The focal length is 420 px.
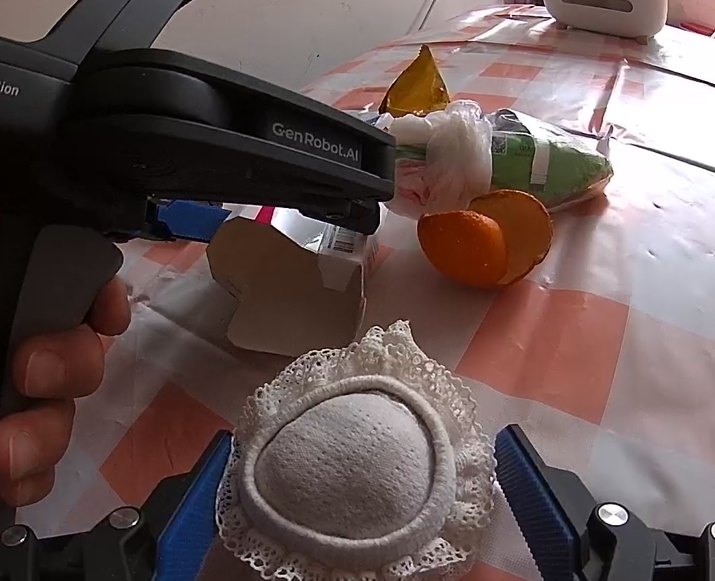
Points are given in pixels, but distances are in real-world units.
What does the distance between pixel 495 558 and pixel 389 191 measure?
0.356ft

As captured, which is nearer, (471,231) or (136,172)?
(136,172)

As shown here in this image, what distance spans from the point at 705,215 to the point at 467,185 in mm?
148

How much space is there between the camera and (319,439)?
0.308 feet

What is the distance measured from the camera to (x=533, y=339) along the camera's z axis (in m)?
0.148

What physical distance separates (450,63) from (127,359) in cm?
43.5

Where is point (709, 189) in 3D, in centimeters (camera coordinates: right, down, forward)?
(21.6, -6.9, 18.7)

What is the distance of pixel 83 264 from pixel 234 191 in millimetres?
44

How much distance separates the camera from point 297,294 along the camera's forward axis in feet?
0.551

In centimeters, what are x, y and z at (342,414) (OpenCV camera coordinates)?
(-0.4, 3.0, 9.8)

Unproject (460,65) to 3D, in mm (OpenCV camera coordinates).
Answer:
(112, -254, 411)

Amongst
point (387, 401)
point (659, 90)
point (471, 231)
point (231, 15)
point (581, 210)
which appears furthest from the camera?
point (231, 15)

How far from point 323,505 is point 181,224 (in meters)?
0.146

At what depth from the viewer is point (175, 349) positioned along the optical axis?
191 millimetres

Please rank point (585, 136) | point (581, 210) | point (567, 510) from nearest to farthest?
point (567, 510) < point (581, 210) < point (585, 136)

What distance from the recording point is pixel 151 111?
0.211 feet

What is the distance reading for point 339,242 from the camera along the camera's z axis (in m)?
0.166

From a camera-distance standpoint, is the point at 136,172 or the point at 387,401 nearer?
the point at 136,172

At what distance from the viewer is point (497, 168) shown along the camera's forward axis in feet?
0.564

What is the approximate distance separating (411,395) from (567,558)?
5.6 centimetres

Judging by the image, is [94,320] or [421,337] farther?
[421,337]

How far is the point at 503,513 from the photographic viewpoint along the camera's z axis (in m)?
0.107

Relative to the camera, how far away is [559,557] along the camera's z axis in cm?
6.4
